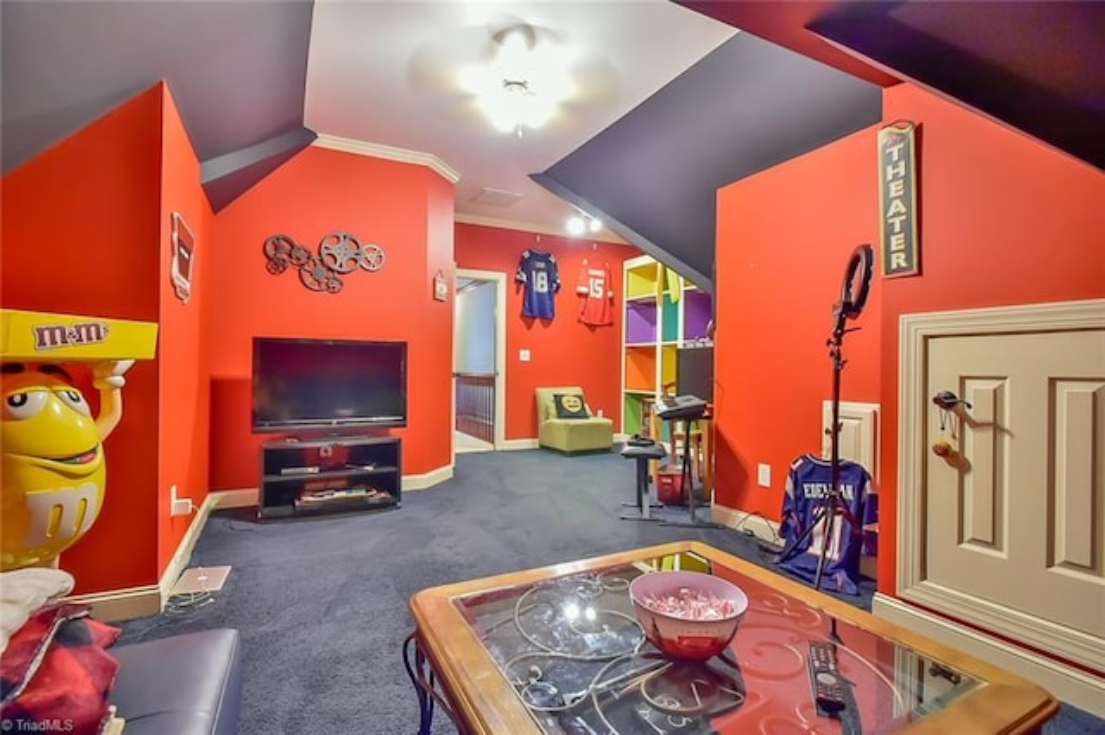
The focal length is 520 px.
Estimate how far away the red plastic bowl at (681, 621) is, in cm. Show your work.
Edge pixels: (631, 601), (748, 601)
Real span ≈ 22.0 cm
Span in pixels = 748 - 631 = 117 px
Depth = focal length * real span / span in pixels = 520 * 22.0 / 117 = 97.8 cm
